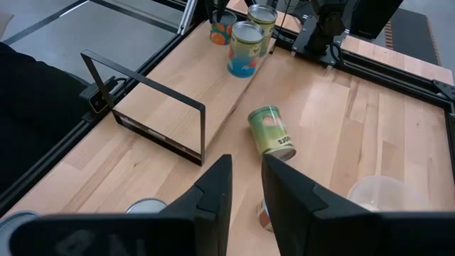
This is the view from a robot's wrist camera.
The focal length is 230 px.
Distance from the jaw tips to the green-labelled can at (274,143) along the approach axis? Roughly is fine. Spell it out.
eleven inches
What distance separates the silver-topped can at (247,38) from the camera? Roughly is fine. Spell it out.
eighteen inches
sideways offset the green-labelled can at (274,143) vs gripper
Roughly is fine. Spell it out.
right three inches
